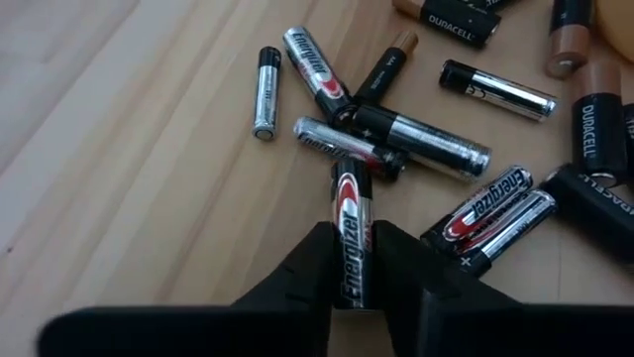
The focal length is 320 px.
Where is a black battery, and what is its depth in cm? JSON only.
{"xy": [351, 187], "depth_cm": 10.0}
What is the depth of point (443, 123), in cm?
12.7
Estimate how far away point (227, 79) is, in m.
0.144
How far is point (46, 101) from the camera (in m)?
0.147
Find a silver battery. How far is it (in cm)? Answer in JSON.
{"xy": [466, 79], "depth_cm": 12.7}
